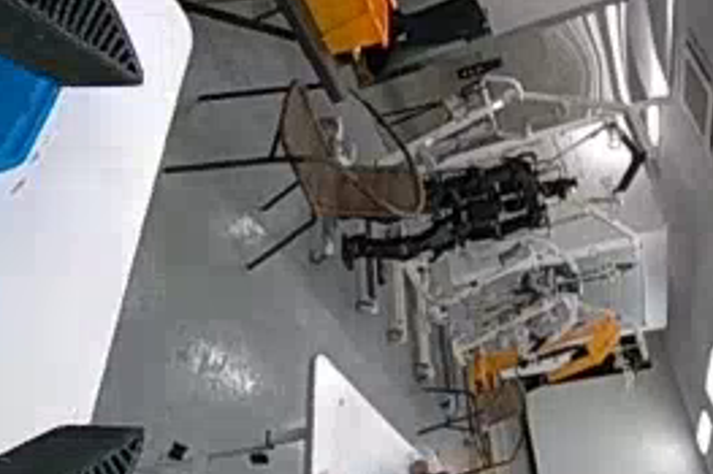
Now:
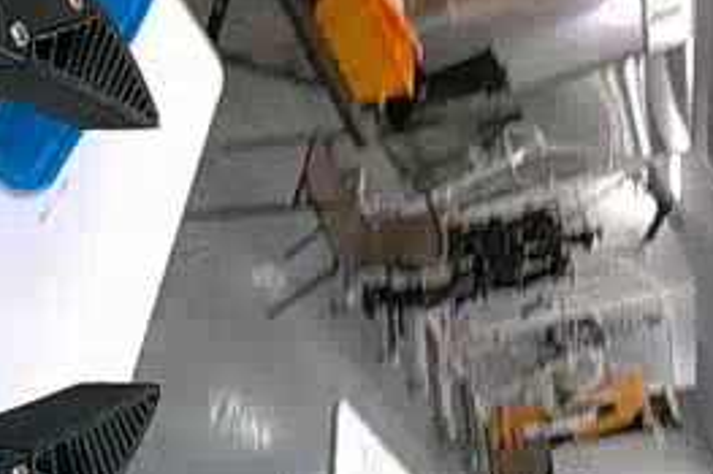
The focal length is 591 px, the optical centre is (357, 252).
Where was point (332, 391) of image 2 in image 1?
[311, 340]
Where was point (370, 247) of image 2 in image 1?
[347, 200]
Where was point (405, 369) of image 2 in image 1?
[384, 318]
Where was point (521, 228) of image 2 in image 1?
[499, 178]
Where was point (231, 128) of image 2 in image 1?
[205, 82]
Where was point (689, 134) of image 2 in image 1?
[668, 79]
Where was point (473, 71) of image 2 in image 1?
[452, 18]
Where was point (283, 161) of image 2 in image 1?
[259, 114]
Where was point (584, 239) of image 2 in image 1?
[560, 188]
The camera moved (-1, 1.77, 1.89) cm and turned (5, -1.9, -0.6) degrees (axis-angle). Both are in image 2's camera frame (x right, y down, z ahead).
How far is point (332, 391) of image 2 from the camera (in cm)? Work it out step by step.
Match in image 1: (311, 340)
Lens distortion: small
With the camera's turn undone = (311, 340) rotated by (-5, 1.9, 0.6) degrees = (329, 393)
Disparity in x = 329 - 332 = -3 px, too small to triangulate
Depth by eye ≈ 277.9 cm
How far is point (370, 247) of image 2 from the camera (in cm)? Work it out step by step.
Match in image 1: (347, 200)
Lens distortion: small
With the camera's turn undone = (347, 200) rotated by (-5, 1.9, 0.6) degrees = (367, 252)
Disparity in y = 252 - 247 = 5 px, too small to triangulate
Depth by eye ≈ 214.5 cm
